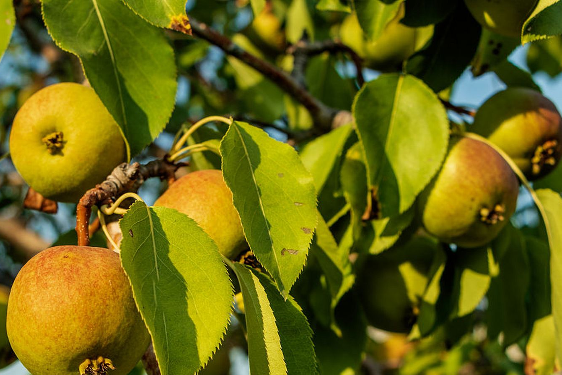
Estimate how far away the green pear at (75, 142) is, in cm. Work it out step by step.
Opposite edges: (29, 97), (99, 183)
Actual span ≈ 4.5 cm
Span in the image = √((99 - 29)² + (183 - 97)²) = 111 px
Focal length ≈ 1660 px
Depth = focal length · actual span / span in the image = 1660 · 4.5 / 111 = 67.3 cm
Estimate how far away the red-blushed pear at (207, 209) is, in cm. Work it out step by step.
Opposite edges: (167, 188), (248, 248)
Actual span ≈ 3.9 cm
Span in the image = √((248 - 167)² + (248 - 188)²) = 101 px
Depth = focal length · actual span / span in the image = 1660 · 3.9 / 101 = 64.1 cm
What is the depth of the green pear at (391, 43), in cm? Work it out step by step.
Opposite edges: (338, 34), (432, 34)
Actual span ≈ 4.6 cm
Span in the image = 432 - 338 = 94 px
Depth = focal length · actual span / span in the image = 1660 · 4.6 / 94 = 81.2 cm
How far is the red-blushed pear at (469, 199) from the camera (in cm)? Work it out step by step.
Opposite edges: (495, 149), (441, 241)
Actual span ≈ 4.7 cm
Span in the image = √((495 - 441)² + (241 - 149)²) = 107 px
Depth = focal length · actual span / span in the image = 1660 · 4.7 / 107 = 72.9 cm
